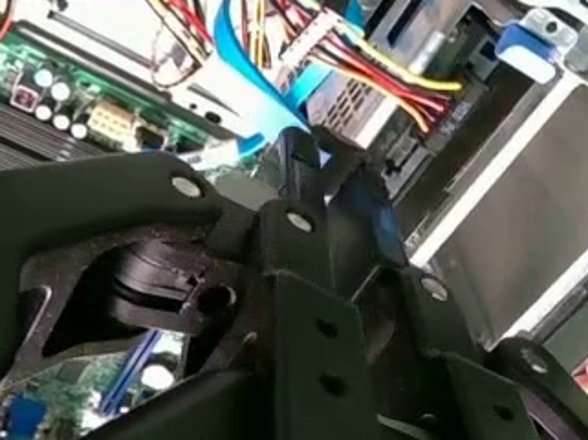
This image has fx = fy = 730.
Question: whether the spot at [308, 202] is farther from the viewer than the spot at [156, 219]
Reply YES or NO.
Answer: YES

Question: What is the distance between the camera and the spot at [68, 341]?
Answer: about 101 mm

Question: Distance, the spot at [541, 217] to the spot at [299, 241]?
Answer: about 201 mm

Question: dist the spot at [370, 186] to the spot at [68, 341]?
Answer: about 74 mm

Question: Which of the spot at [409, 358] or the spot at [370, 186] is the shorter distance from the camera?
Answer: the spot at [409, 358]

Question: I want to know how far the spot at [541, 217] is from the camera.
Answer: about 294 mm

